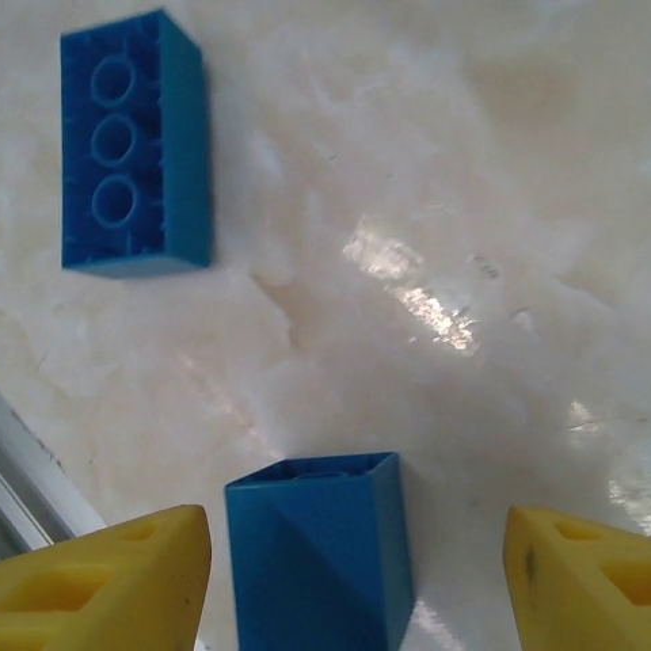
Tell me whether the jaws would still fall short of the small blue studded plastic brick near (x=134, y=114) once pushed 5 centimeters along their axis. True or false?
true
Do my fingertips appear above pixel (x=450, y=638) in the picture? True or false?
True.
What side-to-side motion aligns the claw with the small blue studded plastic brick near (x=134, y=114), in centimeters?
Looks like 5.8 centimeters to the left.
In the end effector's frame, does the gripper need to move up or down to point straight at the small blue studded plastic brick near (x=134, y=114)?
You'd move up.
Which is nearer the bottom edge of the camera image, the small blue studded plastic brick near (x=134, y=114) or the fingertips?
The fingertips are nearer the bottom of the camera image than the small blue studded plastic brick near (x=134, y=114).
